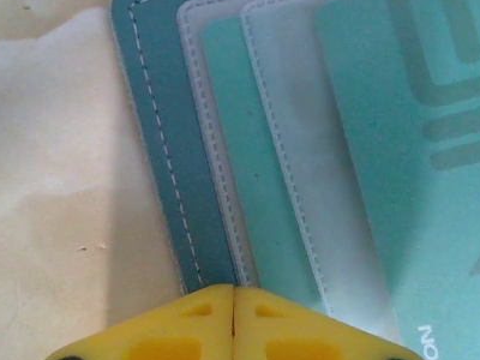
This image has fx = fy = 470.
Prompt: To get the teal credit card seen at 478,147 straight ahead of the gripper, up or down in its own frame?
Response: up

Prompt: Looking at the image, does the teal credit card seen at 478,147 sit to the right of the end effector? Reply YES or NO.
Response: YES

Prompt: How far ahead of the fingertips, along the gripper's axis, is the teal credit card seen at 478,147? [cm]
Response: 0.6

